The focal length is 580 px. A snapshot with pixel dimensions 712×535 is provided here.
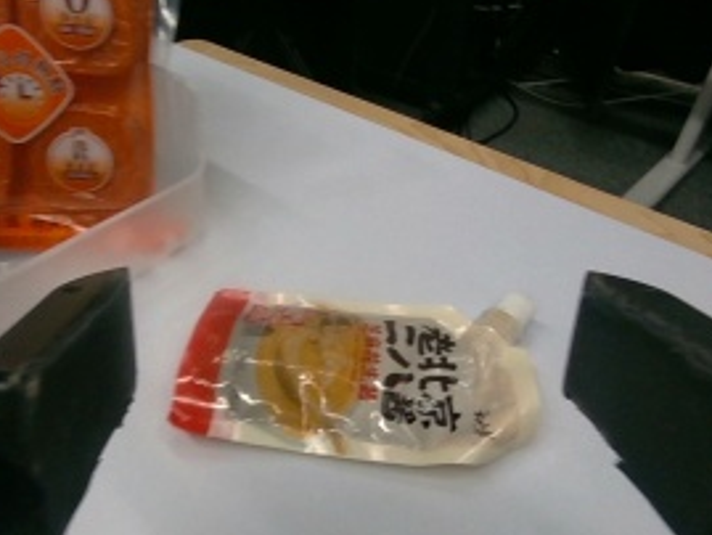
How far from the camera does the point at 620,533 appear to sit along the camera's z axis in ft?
0.759

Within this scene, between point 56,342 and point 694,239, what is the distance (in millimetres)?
415

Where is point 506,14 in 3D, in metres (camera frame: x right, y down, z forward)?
(0.434, -0.737, 1.743)

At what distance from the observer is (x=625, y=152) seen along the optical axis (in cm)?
166.6

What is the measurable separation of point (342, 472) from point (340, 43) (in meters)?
1.524

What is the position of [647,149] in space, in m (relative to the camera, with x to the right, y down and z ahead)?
(0.791, -0.322, 1.675)

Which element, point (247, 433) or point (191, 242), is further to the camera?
point (191, 242)

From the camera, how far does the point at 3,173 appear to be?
0.308 m

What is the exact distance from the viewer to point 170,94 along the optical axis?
12.82 inches

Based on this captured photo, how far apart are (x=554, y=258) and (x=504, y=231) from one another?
0.034 metres

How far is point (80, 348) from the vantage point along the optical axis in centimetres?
7.1

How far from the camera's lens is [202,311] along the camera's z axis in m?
0.310

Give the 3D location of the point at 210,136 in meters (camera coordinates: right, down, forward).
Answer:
(-0.116, -0.104, 0.451)

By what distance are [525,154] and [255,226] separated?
1.409 m

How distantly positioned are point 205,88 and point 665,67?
5.745 ft

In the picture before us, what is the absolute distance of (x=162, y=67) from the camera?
32.4cm

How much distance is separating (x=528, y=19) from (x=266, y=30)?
831 mm

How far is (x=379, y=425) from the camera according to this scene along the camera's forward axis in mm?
249

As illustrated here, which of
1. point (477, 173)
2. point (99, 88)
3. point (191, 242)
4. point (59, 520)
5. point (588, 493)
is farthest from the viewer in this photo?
point (477, 173)

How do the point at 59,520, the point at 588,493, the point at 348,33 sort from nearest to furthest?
the point at 59,520, the point at 588,493, the point at 348,33

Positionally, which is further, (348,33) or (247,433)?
(348,33)

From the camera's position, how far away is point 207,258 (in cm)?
34.2

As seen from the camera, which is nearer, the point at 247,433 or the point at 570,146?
the point at 247,433
